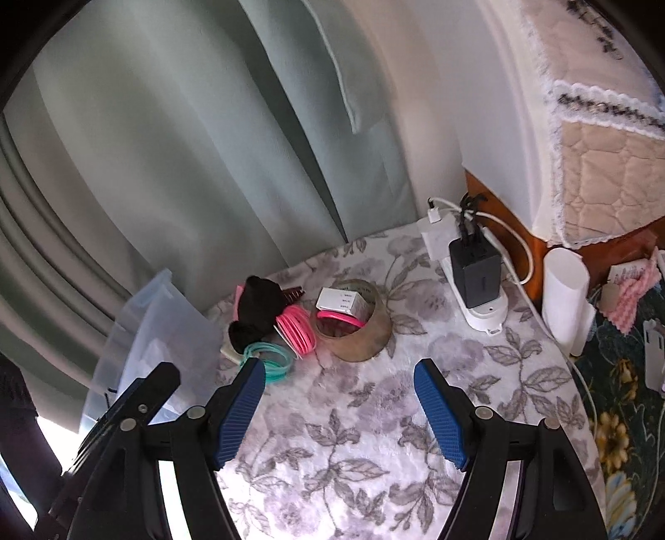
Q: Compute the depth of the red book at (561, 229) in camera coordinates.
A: I don't see any red book in this image.
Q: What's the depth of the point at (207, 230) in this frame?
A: About 376 millimetres from the camera.
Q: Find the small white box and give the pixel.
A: (343, 305)
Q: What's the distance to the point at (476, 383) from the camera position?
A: 216 millimetres from the camera.
